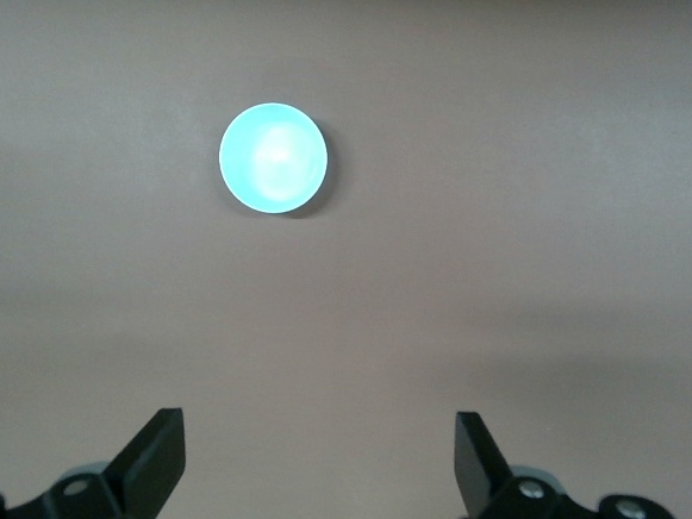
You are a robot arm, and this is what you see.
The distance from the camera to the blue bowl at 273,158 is 55.3 centimetres.
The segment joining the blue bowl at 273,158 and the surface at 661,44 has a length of 46.8 centimetres.
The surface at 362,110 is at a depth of 54.3 centimetres.
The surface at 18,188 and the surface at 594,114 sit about 70.8 centimetres from each other.
